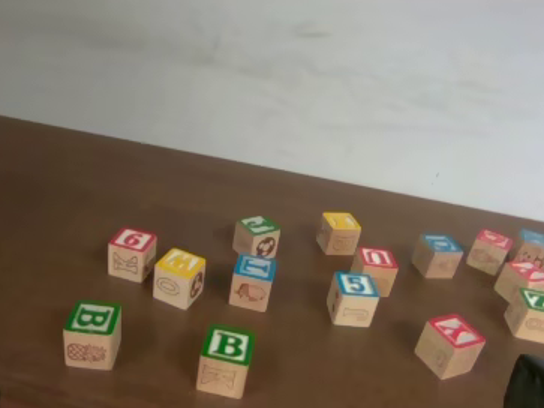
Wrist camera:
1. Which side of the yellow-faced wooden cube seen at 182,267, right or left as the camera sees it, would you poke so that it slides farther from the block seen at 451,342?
right
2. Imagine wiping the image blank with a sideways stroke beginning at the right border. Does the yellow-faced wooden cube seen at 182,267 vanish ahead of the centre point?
no
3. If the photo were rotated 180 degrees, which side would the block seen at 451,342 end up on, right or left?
left
